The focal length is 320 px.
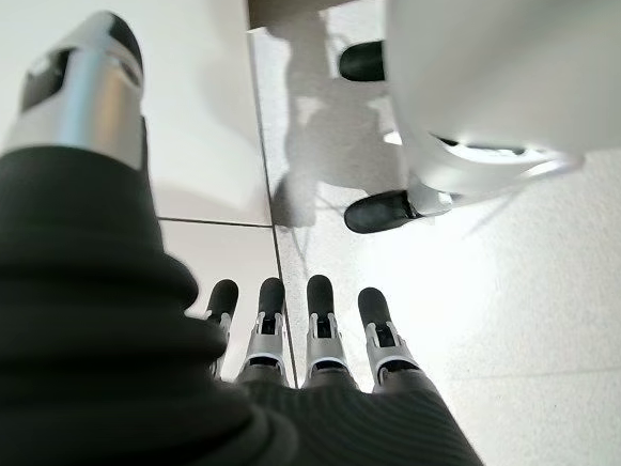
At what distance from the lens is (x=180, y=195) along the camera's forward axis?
285 mm

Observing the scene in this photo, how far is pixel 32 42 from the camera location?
0.164m

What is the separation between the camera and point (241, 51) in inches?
19.56

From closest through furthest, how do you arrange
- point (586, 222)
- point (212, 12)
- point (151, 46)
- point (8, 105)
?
point (8, 105) < point (151, 46) < point (212, 12) < point (586, 222)

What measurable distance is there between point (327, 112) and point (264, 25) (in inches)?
8.88

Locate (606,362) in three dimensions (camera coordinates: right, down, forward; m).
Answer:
(0.487, 0.215, 0.551)

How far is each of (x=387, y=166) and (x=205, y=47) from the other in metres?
0.364

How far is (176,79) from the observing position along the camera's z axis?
12.07 inches

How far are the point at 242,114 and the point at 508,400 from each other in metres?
0.652

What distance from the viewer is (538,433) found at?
1.843 feet

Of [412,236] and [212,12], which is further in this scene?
[412,236]

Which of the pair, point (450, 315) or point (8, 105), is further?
point (450, 315)

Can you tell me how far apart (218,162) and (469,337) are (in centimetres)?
51.9

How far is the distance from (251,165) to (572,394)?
0.654 m

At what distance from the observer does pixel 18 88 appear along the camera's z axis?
0.504 feet

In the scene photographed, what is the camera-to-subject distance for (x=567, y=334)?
1.845 ft

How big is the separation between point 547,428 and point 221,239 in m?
0.637

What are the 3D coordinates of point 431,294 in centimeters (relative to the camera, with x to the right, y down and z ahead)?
(21.6, 11.3, 59.3)

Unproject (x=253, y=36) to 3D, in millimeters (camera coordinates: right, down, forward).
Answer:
(-117, -398, 648)

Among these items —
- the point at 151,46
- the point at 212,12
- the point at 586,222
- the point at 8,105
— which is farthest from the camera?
the point at 586,222

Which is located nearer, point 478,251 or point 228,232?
point 228,232

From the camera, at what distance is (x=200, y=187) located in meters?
0.323

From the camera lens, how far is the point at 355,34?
618 millimetres
